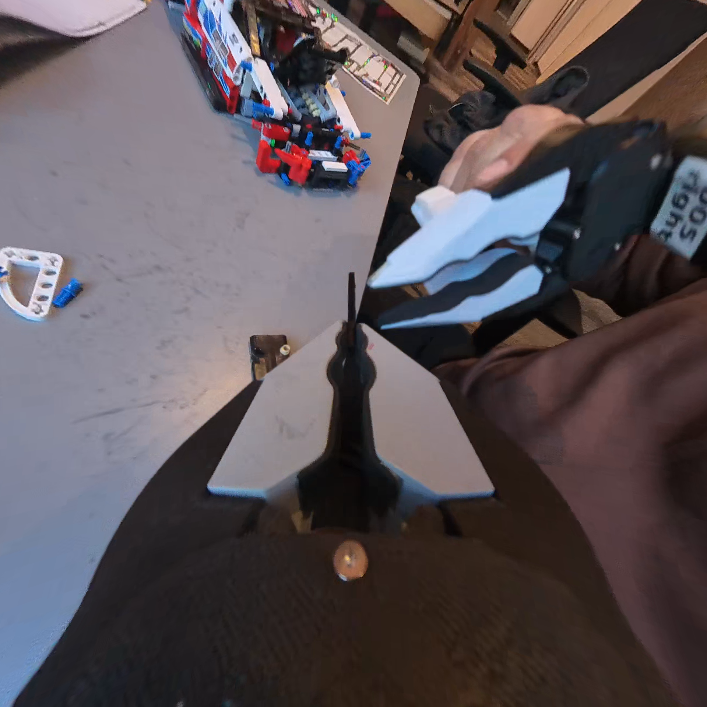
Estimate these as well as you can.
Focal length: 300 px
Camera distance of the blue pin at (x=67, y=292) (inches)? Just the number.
6.0

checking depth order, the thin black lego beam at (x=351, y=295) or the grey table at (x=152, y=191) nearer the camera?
thin black lego beam

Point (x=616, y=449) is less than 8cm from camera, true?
No

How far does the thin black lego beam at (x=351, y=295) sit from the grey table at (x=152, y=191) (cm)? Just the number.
16.4

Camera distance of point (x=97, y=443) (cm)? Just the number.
13.7

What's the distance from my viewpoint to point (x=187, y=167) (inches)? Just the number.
9.0

